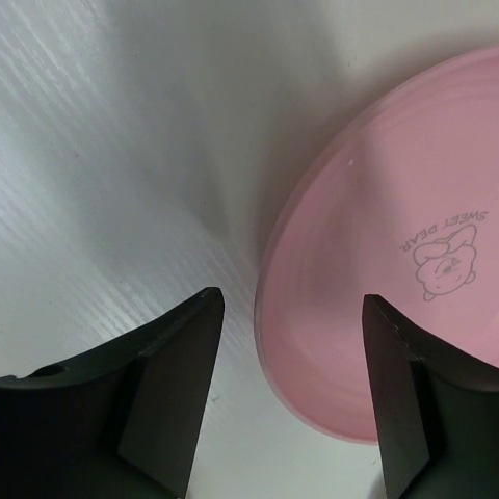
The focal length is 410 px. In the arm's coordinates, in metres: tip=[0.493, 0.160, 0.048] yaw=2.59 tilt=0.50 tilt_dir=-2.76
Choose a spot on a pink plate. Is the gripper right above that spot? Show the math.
Pink plate: pixel (463, 230)
Spot straight below the gripper: (276, 272)
Gap right in the image ≈ 0.092 m
Gap up in the image ≈ 0.005 m
Image right, in the arm's axes = (cos(yaw), sin(yaw)) = (cos(2.59), sin(2.59)) = (-0.852, 0.524)
Image up, in the arm's axes = (-sin(yaw), cos(yaw)) = (-0.524, -0.852)
Move = gap right × image right + gap up × image up = 0.092 × (-0.852, 0.524) + 0.005 × (-0.524, -0.852) = (-0.081, 0.044) m
Target = tip + move = (0.493, 0.160) + (-0.081, 0.044) = (0.412, 0.204) m
Distance to move = √((-0.081)² + 0.044²) = 0.092 m
Lined up (within 0.02 m)? 0.092 ≥ 0.02, so no
